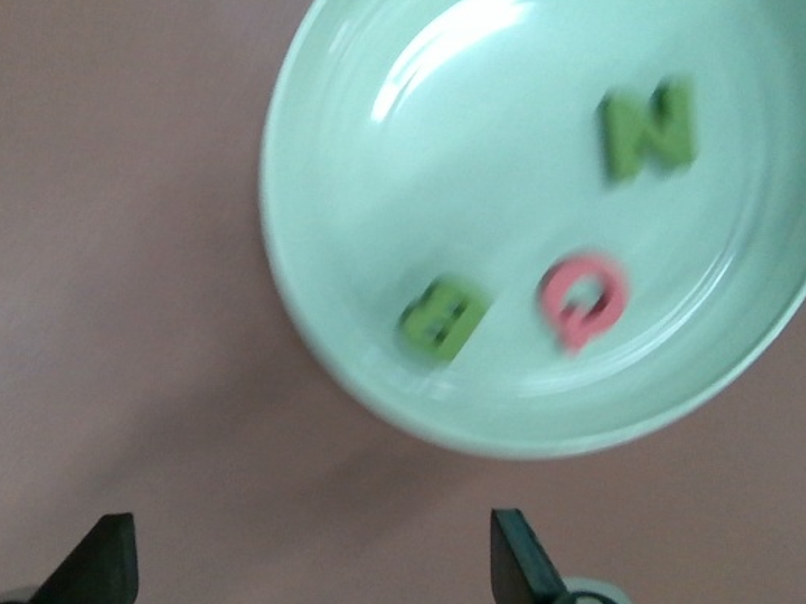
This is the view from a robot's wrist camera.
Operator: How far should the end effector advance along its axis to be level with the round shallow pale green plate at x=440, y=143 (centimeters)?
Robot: 6.7
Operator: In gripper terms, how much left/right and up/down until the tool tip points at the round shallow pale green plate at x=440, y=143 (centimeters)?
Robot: right 4.3, up 11.0
